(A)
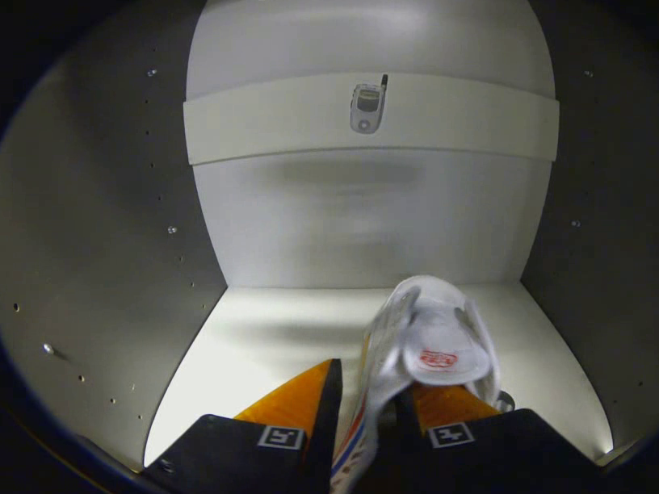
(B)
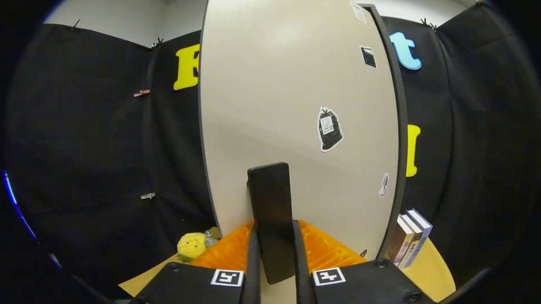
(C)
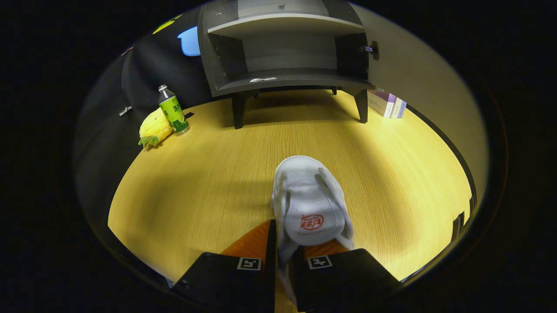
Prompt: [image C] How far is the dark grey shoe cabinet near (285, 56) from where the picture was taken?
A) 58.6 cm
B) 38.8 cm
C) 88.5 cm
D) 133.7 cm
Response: B) 38.8 cm

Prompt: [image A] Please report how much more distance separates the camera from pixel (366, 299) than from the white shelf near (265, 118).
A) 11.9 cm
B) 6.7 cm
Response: B) 6.7 cm

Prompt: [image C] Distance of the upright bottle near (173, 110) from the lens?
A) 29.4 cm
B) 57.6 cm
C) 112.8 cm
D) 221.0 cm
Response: A) 29.4 cm

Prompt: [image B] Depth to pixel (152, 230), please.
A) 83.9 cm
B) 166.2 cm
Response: A) 83.9 cm

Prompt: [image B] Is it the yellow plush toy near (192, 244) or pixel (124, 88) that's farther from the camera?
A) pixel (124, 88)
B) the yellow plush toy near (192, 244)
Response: A) pixel (124, 88)

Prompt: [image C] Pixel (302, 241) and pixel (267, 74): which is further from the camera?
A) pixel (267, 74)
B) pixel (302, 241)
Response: A) pixel (267, 74)

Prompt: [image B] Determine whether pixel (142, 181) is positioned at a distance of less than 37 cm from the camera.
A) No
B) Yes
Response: A) No

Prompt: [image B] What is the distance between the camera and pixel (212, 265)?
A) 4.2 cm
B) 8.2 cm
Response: B) 8.2 cm

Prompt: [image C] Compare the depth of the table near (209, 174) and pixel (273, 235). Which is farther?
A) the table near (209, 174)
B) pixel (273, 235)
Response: A) the table near (209, 174)

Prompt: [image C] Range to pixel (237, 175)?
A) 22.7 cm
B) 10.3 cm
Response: A) 22.7 cm

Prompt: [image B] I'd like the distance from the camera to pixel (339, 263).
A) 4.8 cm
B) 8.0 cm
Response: B) 8.0 cm

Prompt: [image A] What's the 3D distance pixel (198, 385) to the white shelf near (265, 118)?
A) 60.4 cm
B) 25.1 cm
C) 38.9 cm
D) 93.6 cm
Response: B) 25.1 cm

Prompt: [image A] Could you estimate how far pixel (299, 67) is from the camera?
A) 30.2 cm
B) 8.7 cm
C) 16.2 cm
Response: C) 16.2 cm

